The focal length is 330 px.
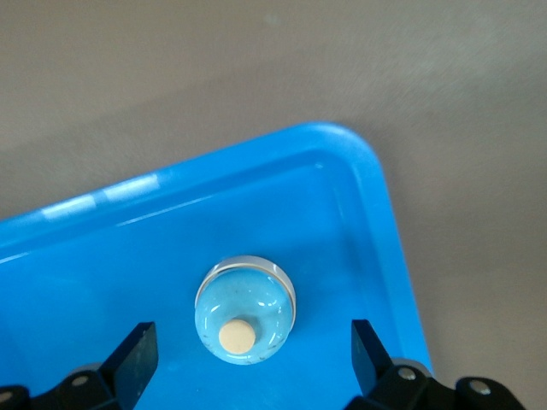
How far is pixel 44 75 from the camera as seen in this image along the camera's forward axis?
0.20 m

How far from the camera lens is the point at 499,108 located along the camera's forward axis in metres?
0.19

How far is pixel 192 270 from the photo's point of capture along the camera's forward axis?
21.8 cm

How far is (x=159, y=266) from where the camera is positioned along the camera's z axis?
21.9 centimetres

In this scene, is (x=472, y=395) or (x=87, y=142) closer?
(x=472, y=395)

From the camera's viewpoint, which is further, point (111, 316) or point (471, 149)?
point (111, 316)

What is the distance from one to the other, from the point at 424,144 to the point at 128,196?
175 millimetres

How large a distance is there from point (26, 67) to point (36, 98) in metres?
0.02

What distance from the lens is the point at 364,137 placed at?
20.0 centimetres

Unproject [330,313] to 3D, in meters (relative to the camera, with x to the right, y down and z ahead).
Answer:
(0.036, 0.072, 0.220)

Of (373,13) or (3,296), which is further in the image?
(3,296)

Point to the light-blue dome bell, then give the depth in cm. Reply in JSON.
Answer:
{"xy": [245, 309], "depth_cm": 18.4}

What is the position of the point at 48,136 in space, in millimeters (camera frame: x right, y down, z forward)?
(-144, -44, 207)

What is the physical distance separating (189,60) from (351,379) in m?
0.23

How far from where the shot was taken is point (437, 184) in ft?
0.67

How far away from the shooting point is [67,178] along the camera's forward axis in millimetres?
212

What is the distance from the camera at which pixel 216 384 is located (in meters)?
0.23

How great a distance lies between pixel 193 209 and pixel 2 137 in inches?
5.13
